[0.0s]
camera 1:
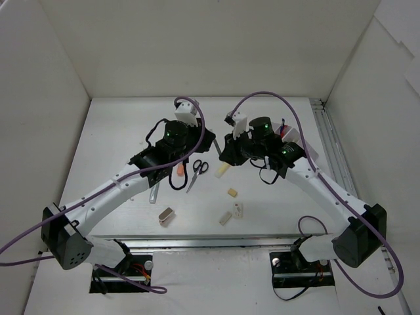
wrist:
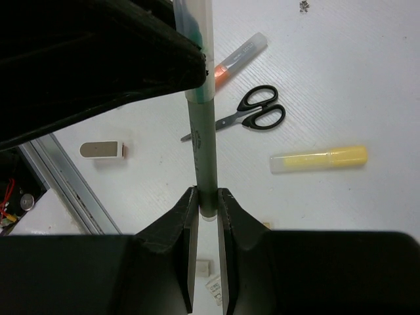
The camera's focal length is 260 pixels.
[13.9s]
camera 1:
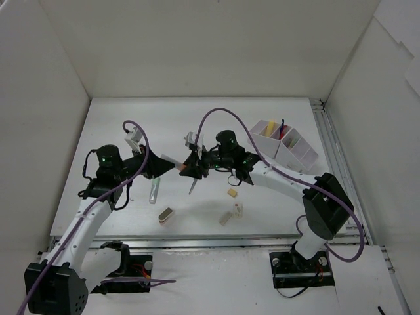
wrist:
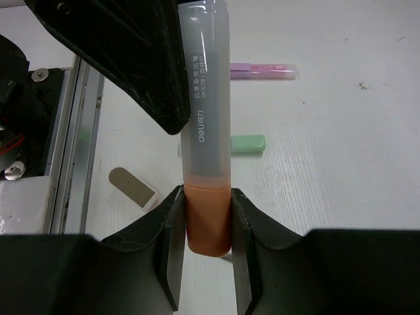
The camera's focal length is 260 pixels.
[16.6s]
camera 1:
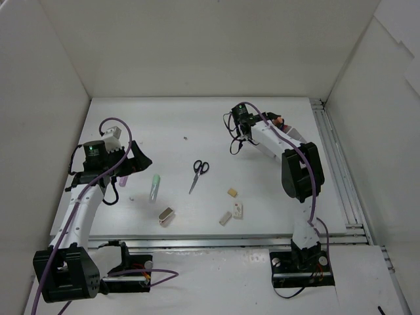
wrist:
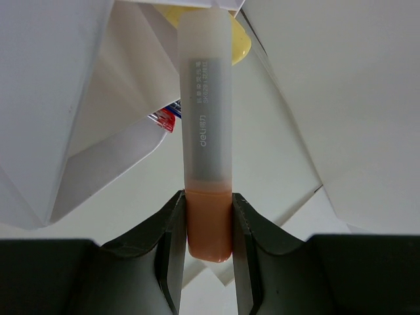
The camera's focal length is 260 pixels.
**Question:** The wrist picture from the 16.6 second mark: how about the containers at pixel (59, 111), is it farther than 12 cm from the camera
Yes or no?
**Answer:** no

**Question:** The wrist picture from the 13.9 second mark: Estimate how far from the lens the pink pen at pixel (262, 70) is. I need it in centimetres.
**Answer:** ~40.7 cm

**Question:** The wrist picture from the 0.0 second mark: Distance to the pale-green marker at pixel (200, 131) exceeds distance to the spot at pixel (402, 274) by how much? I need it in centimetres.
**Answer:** ~8.2 cm

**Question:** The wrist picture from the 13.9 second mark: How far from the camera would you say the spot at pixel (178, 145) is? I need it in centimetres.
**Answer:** ~37.1 cm

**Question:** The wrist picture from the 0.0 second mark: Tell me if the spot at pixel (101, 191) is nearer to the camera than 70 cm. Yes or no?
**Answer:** yes

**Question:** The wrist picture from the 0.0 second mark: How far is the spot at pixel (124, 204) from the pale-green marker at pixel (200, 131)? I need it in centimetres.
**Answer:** ~33.2 cm

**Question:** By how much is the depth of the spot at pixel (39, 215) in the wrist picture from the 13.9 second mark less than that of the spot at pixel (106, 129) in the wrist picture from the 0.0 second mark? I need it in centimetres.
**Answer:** 9.9 cm

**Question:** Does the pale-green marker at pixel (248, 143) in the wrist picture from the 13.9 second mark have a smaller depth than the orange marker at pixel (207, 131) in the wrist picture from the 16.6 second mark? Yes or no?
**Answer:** no

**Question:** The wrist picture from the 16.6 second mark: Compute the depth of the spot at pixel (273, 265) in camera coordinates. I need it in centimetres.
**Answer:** ~4.6 cm

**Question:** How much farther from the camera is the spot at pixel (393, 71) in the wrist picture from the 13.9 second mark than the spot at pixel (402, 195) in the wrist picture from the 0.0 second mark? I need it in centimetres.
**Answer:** 9.5 cm

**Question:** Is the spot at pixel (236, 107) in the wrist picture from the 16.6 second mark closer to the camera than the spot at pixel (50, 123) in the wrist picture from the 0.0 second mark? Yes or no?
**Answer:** no

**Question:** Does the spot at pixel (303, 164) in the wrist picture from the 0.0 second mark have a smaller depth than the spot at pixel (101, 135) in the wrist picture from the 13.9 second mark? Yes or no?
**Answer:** yes

